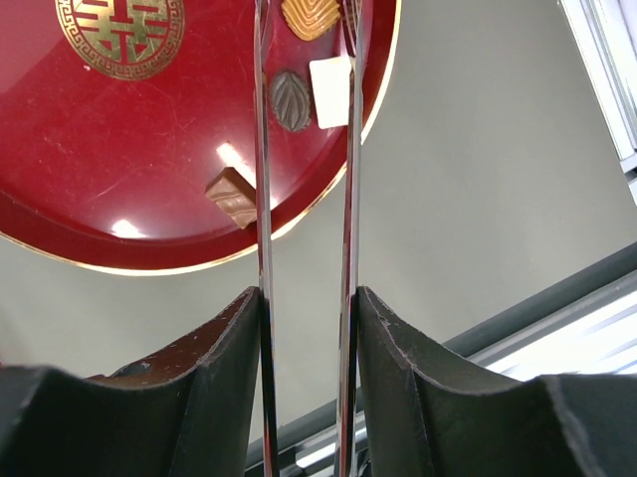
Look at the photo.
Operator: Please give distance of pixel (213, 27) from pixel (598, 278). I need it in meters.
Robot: 0.325 meters.
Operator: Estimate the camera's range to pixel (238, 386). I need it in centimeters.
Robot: 9.5 centimeters.
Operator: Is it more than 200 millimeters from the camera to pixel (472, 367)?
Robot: Nope.
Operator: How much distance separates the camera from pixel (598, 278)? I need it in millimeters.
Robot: 300 millimeters.
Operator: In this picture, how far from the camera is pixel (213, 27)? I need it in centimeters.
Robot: 21.8 centimeters.
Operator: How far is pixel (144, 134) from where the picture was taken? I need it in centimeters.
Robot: 23.8 centimeters.
